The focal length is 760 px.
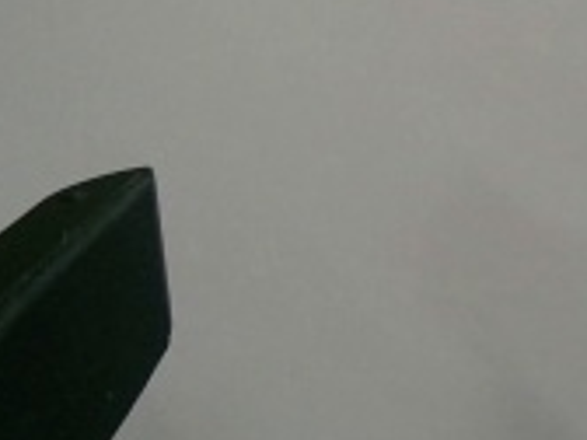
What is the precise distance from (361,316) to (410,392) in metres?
0.027

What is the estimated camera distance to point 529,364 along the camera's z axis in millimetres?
192

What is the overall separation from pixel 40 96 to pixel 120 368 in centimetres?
25.5

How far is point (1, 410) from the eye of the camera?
0.229ft

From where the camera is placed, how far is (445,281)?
21.3 centimetres

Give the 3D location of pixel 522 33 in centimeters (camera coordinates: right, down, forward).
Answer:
(7.8, -6.4, 24.7)

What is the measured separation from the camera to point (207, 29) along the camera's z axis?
0.307 meters

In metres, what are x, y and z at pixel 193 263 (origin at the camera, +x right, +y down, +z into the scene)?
(-0.030, 0.013, 0.251)

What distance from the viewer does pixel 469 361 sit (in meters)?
0.199

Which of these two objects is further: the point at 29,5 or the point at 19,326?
the point at 29,5

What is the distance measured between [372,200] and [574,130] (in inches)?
2.61

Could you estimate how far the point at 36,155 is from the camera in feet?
0.998

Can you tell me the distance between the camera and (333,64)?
0.894 feet

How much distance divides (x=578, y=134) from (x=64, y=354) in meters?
0.181

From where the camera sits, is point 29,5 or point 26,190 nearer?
point 26,190

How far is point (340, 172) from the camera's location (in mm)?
246

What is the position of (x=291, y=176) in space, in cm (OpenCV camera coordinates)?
(0.0, -1.5, 25.4)

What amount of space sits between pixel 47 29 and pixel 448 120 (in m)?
0.192

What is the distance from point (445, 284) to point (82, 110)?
167mm

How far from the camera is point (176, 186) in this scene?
270mm

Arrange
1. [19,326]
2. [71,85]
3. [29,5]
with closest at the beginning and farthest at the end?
[19,326]
[71,85]
[29,5]

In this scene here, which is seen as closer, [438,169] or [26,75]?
[438,169]

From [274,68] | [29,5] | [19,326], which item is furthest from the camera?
[29,5]
